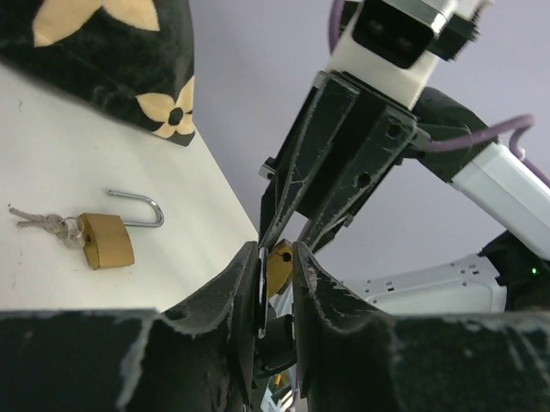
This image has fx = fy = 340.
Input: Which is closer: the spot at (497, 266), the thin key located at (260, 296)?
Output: The thin key located at (260, 296).
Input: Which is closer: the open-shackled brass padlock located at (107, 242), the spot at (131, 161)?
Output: The open-shackled brass padlock located at (107, 242).
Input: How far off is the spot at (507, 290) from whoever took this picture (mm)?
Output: Approximately 387 millimetres.
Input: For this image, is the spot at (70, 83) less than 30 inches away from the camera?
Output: Yep.
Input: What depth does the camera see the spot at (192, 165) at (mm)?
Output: Approximately 592 millimetres.
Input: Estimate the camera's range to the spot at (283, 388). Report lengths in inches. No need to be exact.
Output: Approximately 20 inches.
